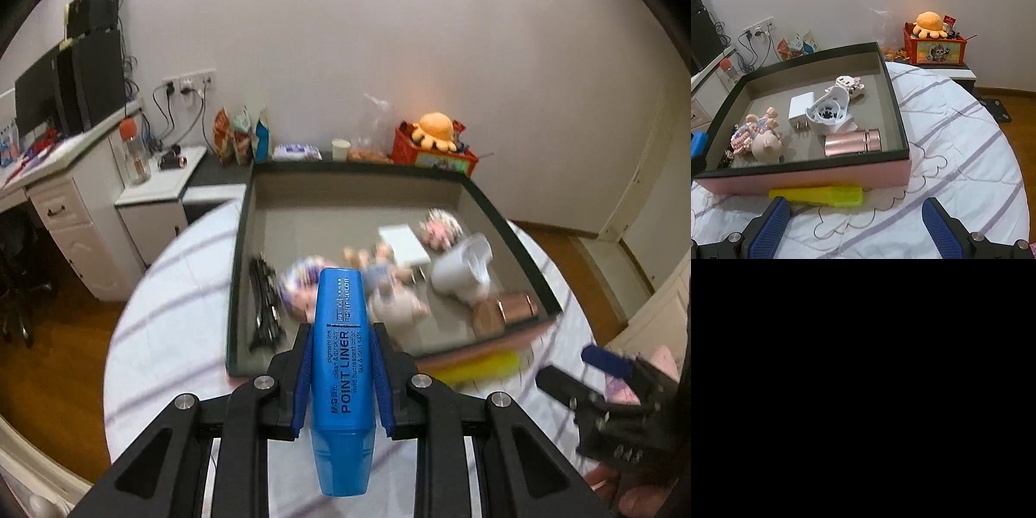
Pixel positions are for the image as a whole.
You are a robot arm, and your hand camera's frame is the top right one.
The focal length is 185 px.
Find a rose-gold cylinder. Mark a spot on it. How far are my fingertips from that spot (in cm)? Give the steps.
Where the fingertips would meet: at (855, 201), depth ~ 12.9 cm
Rose-gold cylinder: at (852, 143), depth ~ 16.6 cm
Forward = object depth - fingertip depth = 16.6 - 12.9 = 3.7 cm
Right of the fingertips ~ -0.3 cm
Down from the fingertips ~ -4.2 cm
Distance = sqrt(forward**2 + right**2 + down**2) = sqrt(3.7**2 + (-0.3)**2 + (-4.2)**2) = 5.6 cm
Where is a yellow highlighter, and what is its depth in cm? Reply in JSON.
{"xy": [817, 195], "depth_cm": 17.4}
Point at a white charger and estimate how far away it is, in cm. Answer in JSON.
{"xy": [800, 112], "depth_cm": 24.2}
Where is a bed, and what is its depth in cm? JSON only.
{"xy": [932, 184], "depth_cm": 17.5}
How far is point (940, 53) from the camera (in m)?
0.807
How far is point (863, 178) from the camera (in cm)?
16.8
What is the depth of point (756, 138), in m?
0.198
